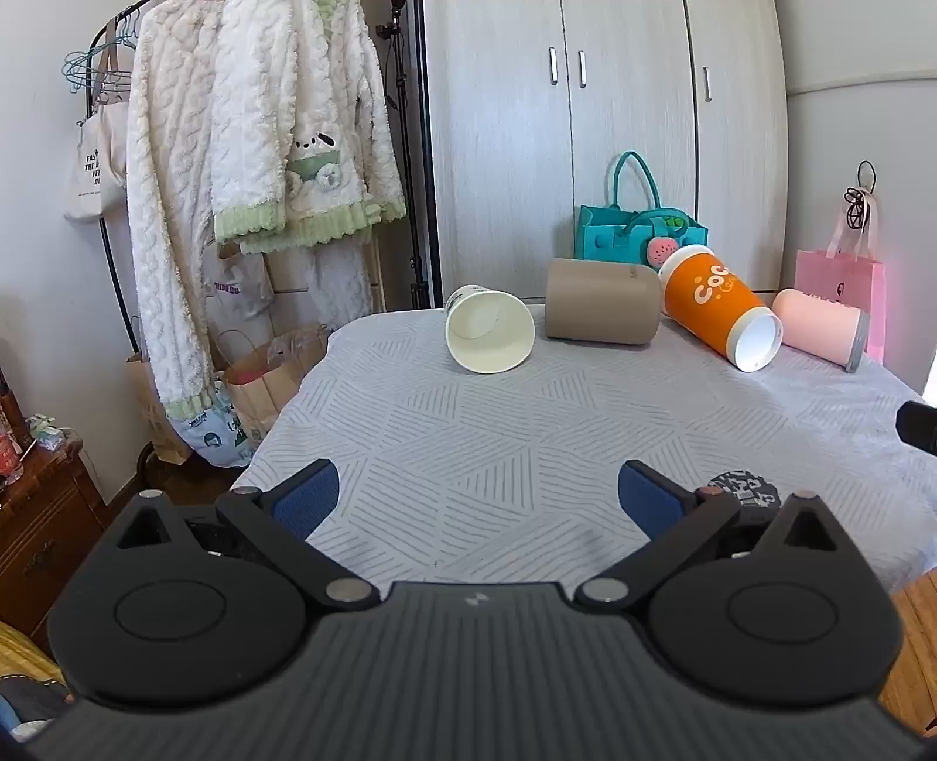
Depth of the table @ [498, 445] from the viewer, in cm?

~27.3 cm

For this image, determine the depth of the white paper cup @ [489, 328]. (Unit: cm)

~35.7 cm

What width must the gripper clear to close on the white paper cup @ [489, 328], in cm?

~7.5 cm

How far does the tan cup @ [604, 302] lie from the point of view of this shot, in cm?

~37.0 cm

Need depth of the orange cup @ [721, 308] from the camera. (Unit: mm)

~345 mm

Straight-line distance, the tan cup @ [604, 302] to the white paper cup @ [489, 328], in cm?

~10.5 cm

